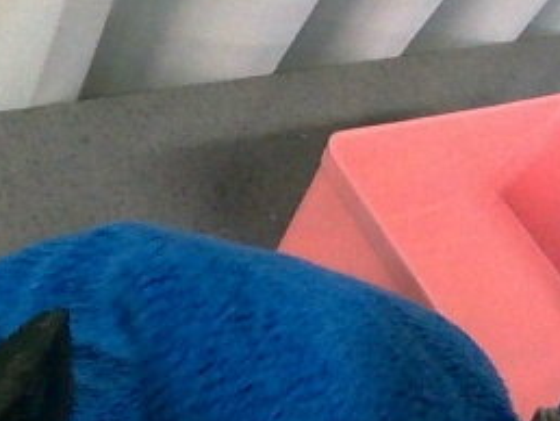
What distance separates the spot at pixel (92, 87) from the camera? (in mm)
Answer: 618mm
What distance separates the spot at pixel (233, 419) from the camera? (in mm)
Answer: 108mm
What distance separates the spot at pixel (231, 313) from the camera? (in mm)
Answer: 117mm
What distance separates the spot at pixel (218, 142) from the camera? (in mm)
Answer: 603mm
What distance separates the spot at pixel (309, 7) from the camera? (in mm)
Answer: 626mm
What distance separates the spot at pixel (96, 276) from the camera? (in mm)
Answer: 120mm
